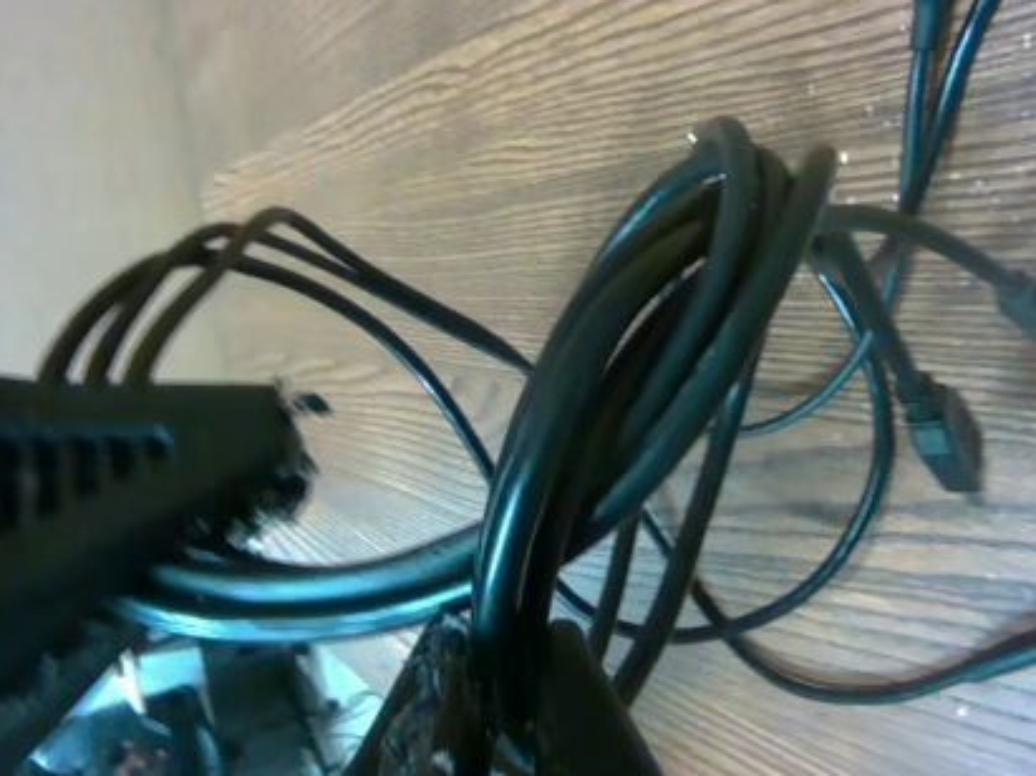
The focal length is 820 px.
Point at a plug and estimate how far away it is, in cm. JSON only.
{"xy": [943, 427], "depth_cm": 21.7}
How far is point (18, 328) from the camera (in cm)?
73.8
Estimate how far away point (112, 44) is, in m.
0.773
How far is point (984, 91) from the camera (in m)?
0.200
